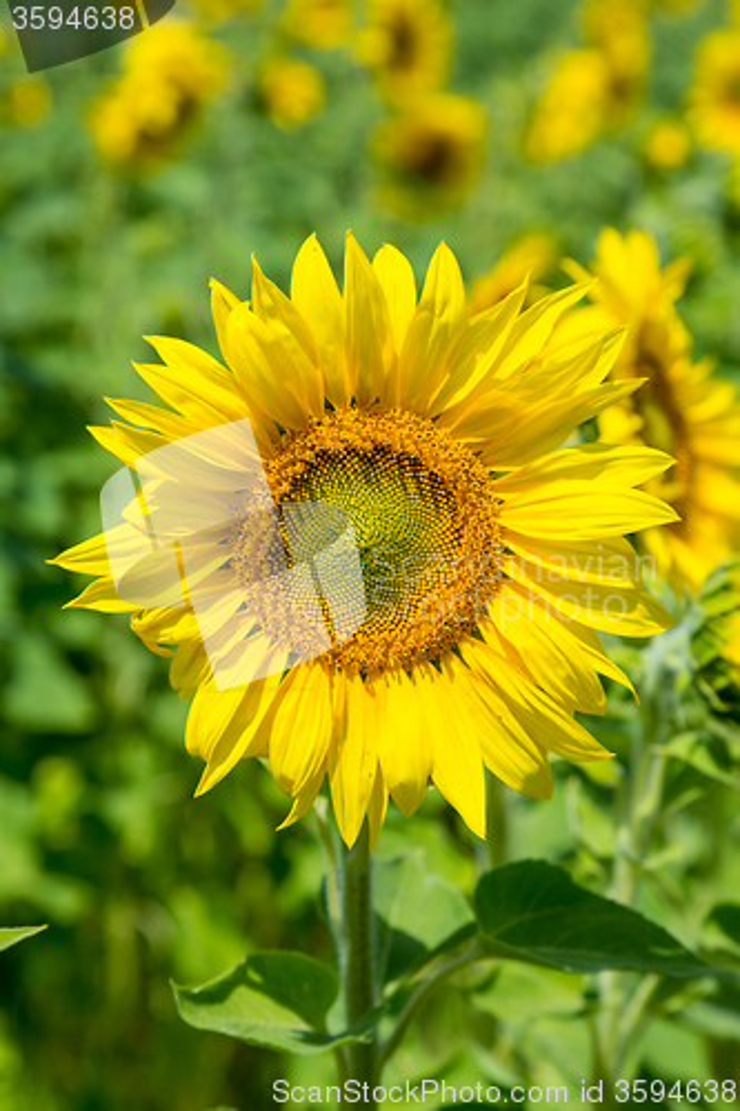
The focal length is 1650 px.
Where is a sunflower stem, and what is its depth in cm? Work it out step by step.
Position in the image: (636, 854)
Edge pixels: (610, 1085), (663, 649)
Apparent size = √((663 - 610)² + (1085 - 649)²) = 439 px
Real size ≈ 18.4 cm
Distance from the camera = focal length · real size / apparent size = 1650 · 18.4 / 439 = 69.2 cm
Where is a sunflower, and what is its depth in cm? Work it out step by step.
Position in the image: (414, 538)
Edge pixels: (254, 267), (534, 796)
Apparent size = √((534 - 254)² + (796 - 267)²) = 599 px
Real size ≈ 19.8 cm
Distance from the camera = focal length · real size / apparent size = 1650 · 19.8 / 599 = 54.5 cm
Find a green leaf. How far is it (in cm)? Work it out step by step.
Position in the image: (572, 925)
Edge pixels: (476, 894), (716, 972)
Apparent size = √((716 - 476)² + (972 - 894)²) = 252 px
Real size ≈ 8.8 cm
Distance from the camera = focal length · real size / apparent size = 1650 · 8.8 / 252 = 57.6 cm
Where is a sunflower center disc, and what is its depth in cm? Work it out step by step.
Position in the image: (398, 529)
Edge pixels: (352, 409), (445, 649)
Apparent size = √((445 - 352)² + (649 - 409)²) = 257 px
Real size ≈ 8.9 cm
Distance from the camera = focal length · real size / apparent size = 1650 · 8.9 / 257 = 57.1 cm
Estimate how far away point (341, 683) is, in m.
0.56
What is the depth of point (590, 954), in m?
0.56
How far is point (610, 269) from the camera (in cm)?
69.0
